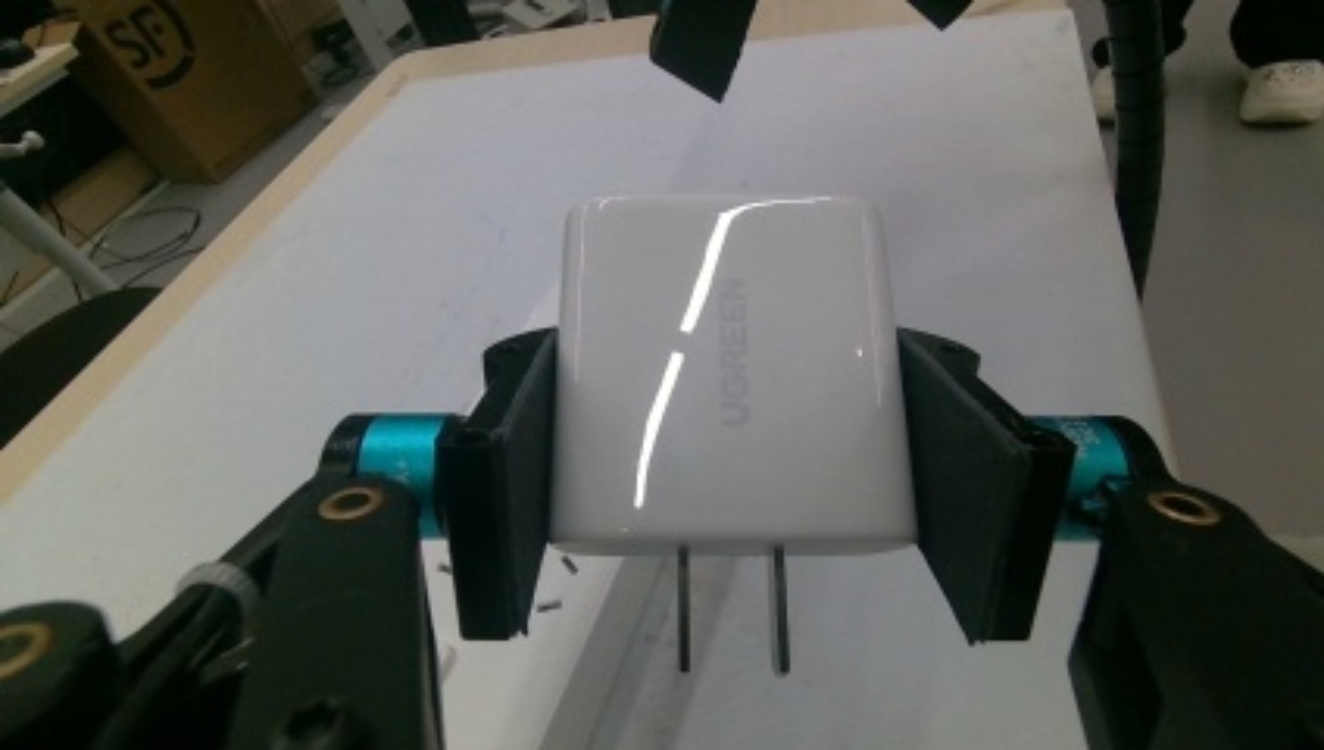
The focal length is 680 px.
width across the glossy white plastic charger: 42 mm.
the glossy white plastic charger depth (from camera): 79 mm.
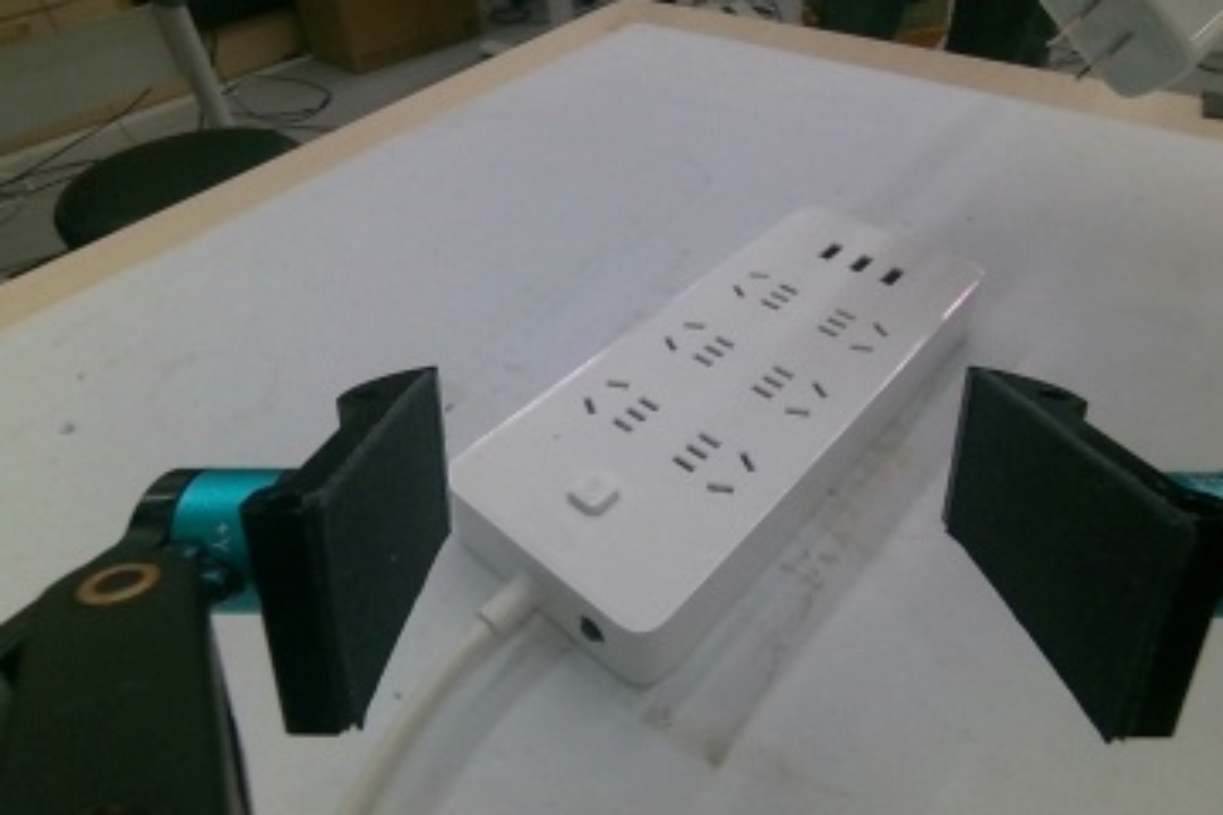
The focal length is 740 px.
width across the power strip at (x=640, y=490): 91 mm.
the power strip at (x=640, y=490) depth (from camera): 220 mm.
